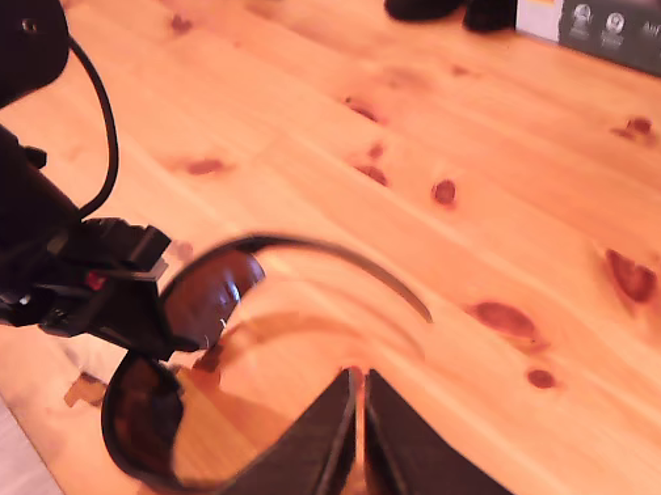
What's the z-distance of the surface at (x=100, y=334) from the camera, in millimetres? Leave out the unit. 316
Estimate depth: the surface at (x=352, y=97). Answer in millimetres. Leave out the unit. 502
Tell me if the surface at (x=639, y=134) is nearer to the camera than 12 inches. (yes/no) no
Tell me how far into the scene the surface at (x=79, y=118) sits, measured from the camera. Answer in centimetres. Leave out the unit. 54.5
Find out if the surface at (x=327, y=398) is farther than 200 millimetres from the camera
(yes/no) no
